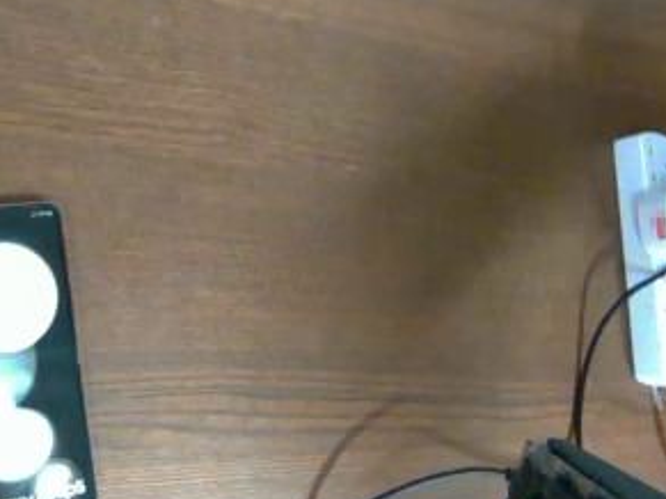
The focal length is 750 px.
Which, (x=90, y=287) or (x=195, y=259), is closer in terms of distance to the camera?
(x=90, y=287)

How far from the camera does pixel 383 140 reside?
54.1 centimetres

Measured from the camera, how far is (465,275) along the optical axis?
1.877 ft

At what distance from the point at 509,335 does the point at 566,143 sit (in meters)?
0.179

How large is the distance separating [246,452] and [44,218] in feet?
0.598

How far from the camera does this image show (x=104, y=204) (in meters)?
0.409

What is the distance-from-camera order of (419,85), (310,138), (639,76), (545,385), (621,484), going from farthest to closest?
1. (639,76)
2. (545,385)
3. (419,85)
4. (310,138)
5. (621,484)

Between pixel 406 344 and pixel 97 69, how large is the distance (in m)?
0.275

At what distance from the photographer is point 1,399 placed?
357 mm

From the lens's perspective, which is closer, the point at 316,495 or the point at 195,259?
the point at 195,259

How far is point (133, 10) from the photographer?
43.5 cm

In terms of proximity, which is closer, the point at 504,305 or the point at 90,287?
the point at 90,287

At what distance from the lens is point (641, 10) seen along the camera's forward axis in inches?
29.82

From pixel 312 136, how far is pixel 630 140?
0.319 meters

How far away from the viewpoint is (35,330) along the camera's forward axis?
14.60 inches

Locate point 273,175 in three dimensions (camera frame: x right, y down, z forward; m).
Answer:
(-0.039, -0.048, 0.482)

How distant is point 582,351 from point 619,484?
1.884ft

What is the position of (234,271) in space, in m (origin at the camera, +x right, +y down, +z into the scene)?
(-0.061, 0.013, 0.456)

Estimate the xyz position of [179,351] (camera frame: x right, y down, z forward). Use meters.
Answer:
(-0.089, 0.059, 0.427)

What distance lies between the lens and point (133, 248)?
16.41 inches

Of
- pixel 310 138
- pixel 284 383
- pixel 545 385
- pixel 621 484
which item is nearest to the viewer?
pixel 621 484

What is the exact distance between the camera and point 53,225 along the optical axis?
38.2 centimetres

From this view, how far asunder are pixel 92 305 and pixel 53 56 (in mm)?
145
